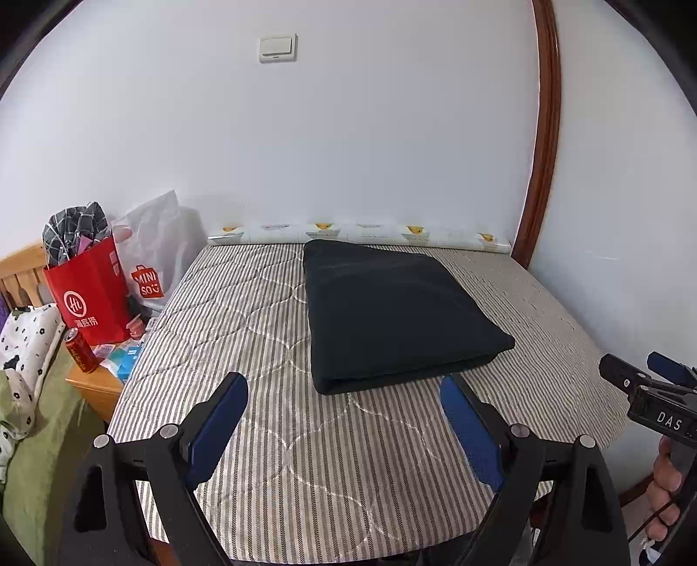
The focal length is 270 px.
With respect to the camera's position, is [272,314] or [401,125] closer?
[272,314]

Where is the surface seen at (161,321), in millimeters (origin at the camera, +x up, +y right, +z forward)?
(-36, -314, 381)

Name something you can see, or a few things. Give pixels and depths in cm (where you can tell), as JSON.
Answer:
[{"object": "dark folded cloth", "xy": [392, 309], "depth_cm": 37.7}, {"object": "red bag", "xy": [89, 294]}]

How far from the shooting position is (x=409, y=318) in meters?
0.368

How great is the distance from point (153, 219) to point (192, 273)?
0.580 ft

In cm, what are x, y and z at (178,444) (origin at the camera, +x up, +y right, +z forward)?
(-4.6, -5.2, 6.3)

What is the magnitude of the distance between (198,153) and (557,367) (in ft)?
2.869

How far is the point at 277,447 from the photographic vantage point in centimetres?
24.2

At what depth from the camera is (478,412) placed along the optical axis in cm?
7.9

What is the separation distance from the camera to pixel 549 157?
0.492 m

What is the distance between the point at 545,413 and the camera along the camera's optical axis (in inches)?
10.82

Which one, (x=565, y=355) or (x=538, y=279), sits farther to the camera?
(x=538, y=279)

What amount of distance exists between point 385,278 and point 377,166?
0.322m

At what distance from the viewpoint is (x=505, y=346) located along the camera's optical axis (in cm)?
31.7

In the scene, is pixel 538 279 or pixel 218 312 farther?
pixel 538 279

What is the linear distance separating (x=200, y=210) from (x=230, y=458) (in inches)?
23.59

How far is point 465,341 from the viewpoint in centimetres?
33.3

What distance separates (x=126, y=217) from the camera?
0.431m
